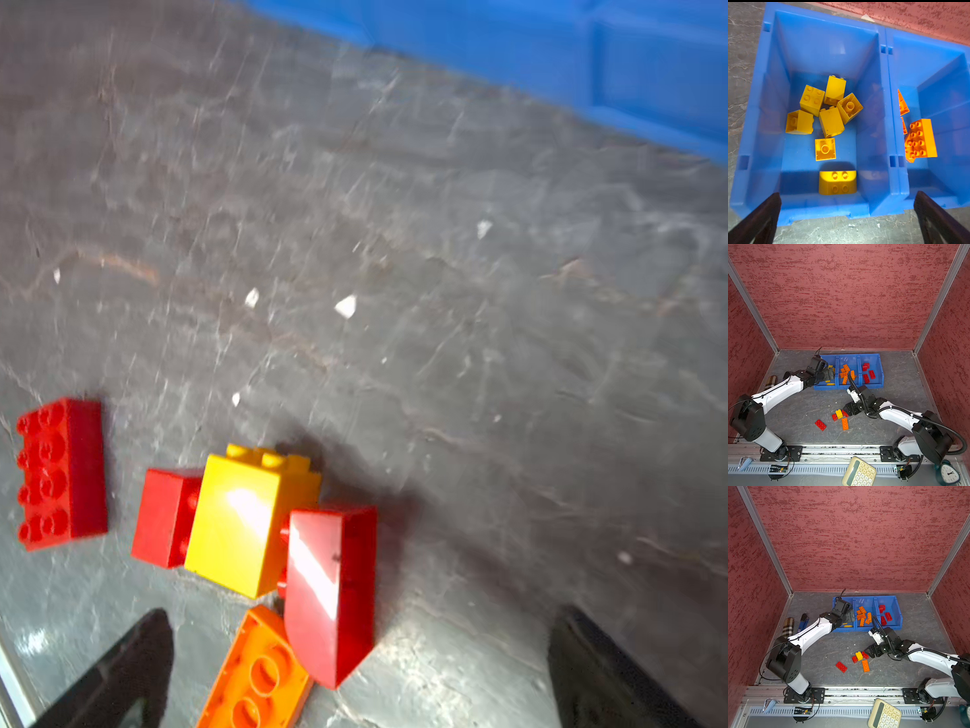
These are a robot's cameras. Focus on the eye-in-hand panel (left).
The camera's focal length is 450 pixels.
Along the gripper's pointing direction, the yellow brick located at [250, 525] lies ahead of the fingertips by 2.1 in.
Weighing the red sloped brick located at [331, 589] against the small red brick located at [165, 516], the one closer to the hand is the red sloped brick.
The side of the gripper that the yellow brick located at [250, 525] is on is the left.
